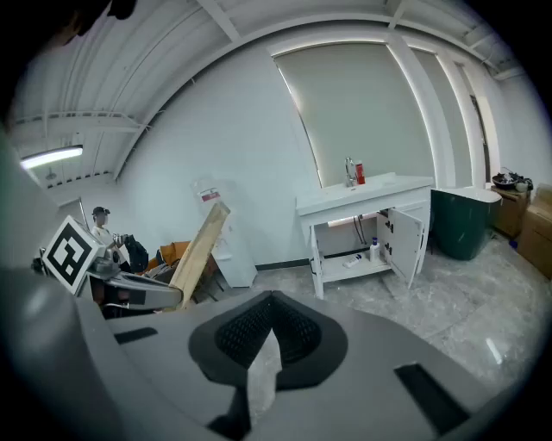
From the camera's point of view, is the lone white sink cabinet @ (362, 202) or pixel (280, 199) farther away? pixel (280, 199)
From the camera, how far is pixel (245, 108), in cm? 108 cm
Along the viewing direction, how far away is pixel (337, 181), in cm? 125 cm
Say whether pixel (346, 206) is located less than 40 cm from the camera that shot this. no
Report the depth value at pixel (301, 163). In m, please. 1.19 m
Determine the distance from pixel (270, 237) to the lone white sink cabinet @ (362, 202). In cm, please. 104 cm
